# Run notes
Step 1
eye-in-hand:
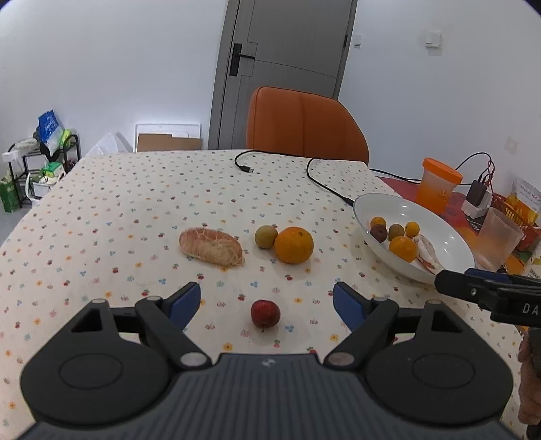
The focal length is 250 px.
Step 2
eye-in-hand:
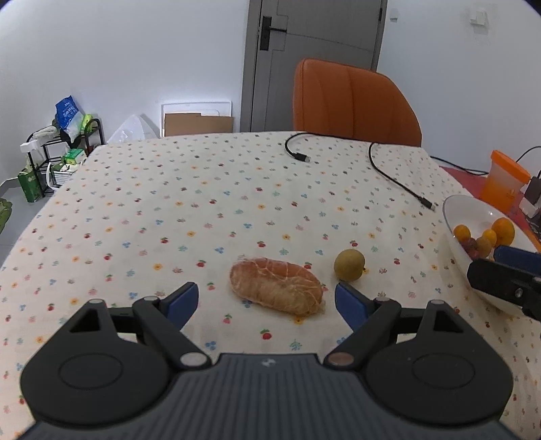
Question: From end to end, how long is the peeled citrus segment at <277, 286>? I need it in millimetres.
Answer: Around 71 millimetres, longest side.

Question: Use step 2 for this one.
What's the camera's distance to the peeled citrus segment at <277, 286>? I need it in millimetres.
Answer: About 175 millimetres from the camera.

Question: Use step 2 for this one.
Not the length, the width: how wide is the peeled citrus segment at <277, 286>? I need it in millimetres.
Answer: Around 36 millimetres across.

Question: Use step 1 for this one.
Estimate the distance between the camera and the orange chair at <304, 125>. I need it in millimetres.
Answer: Estimated at 748 millimetres.

